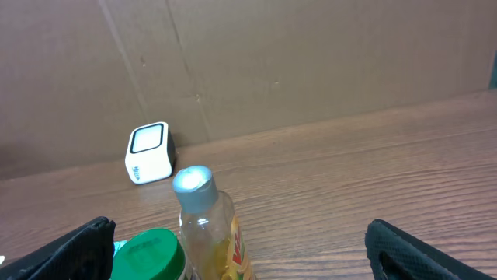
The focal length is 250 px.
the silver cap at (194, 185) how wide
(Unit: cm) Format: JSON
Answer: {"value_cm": 2.9}
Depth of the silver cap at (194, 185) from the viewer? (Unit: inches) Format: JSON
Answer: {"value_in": 7.2}
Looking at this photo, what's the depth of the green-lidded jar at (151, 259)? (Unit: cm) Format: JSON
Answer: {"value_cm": 23.3}
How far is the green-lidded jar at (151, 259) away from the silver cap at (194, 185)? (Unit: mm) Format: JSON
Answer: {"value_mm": 106}
